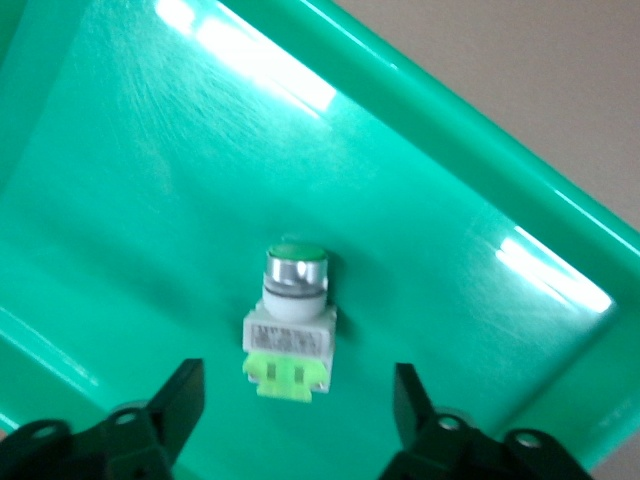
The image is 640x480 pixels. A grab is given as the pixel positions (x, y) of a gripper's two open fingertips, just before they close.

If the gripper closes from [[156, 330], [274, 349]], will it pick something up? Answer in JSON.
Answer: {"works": false, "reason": "finger_hits_object"}

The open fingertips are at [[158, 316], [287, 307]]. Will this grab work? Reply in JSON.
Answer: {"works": false, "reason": "finger_hits_object"}

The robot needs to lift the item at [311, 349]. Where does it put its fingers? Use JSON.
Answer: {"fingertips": [[235, 305], [361, 317]]}

